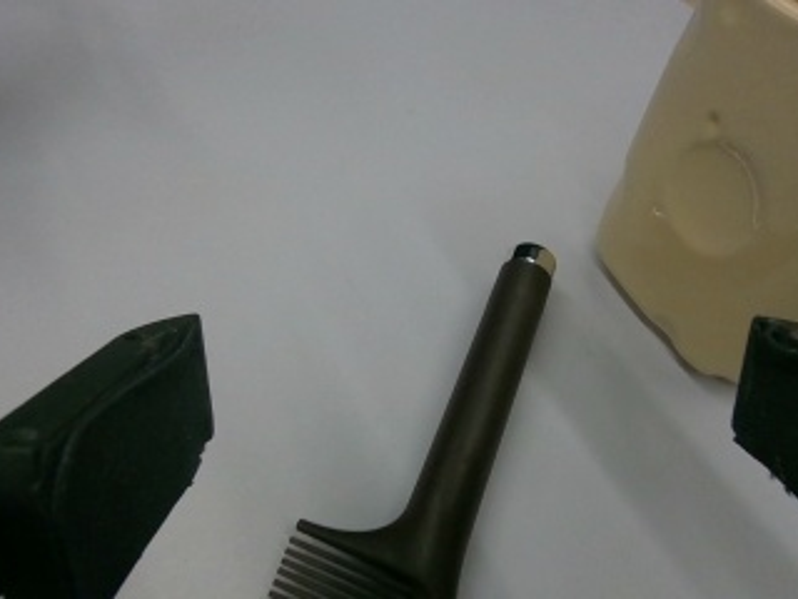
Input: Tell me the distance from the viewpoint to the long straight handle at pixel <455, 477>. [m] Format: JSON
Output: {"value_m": 0.149}
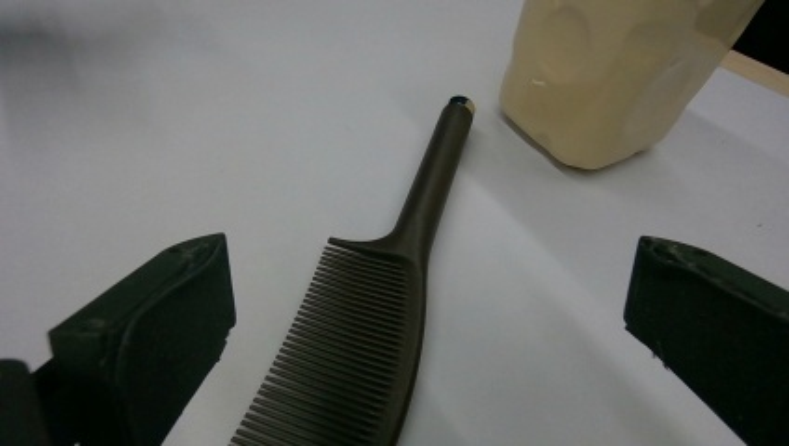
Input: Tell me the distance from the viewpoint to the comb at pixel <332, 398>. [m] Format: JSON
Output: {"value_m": 0.137}
